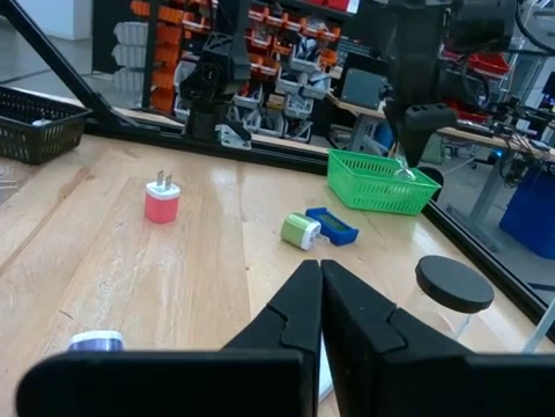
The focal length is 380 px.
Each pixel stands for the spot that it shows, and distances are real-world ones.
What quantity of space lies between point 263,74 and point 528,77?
148.21 inches

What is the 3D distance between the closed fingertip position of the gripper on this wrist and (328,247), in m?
0.33

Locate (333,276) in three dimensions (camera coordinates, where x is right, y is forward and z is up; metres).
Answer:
(0.013, 0.090, -0.016)

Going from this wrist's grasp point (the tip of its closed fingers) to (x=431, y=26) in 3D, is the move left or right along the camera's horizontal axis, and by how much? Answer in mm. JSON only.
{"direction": "right", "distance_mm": 179}

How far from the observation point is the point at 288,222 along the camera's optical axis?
0.41 meters

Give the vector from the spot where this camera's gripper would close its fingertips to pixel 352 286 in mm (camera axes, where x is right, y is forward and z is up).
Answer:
(5, -25, 2)

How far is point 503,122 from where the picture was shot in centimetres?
269.9

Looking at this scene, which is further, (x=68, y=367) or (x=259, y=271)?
(x=259, y=271)

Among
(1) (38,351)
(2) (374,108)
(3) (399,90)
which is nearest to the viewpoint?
(1) (38,351)

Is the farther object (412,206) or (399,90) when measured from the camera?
(412,206)

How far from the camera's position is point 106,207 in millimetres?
399

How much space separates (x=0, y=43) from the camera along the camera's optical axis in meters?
3.72

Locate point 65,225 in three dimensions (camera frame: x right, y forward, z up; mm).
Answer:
(-200, 354, -16)

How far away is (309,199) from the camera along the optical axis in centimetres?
54.5

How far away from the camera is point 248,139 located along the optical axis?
64.3 centimetres

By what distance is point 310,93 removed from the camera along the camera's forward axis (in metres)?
2.10

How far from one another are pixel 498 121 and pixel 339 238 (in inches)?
109.99

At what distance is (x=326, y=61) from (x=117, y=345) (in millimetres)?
2117

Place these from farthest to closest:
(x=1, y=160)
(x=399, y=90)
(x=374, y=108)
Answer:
(x=374, y=108) → (x=399, y=90) → (x=1, y=160)

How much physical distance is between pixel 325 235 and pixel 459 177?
3.94m

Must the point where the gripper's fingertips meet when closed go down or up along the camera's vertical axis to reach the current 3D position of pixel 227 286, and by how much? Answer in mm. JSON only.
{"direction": "down", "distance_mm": 49}

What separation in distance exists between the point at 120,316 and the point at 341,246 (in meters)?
0.26

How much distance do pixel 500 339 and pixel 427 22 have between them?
0.37 m

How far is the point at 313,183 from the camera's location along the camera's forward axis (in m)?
0.61

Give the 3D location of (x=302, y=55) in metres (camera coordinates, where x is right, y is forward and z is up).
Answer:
(0.136, 2.039, 0.833)

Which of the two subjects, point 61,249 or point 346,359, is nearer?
point 346,359

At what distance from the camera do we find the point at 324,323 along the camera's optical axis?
88 mm
